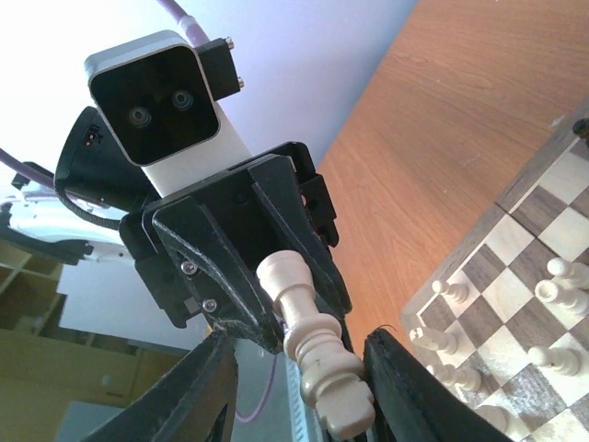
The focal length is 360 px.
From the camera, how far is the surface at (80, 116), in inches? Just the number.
8.2

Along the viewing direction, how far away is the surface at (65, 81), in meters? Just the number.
0.642

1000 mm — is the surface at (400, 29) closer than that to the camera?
Yep.

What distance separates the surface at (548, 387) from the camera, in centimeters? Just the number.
21.8

